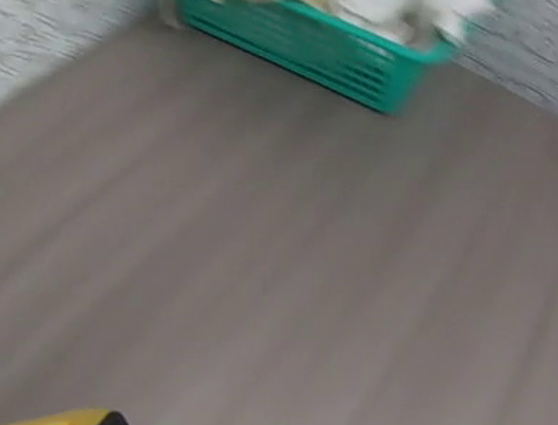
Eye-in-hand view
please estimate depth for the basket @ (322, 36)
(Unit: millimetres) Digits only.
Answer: 587
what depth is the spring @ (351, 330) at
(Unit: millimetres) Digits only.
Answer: no spring in this image
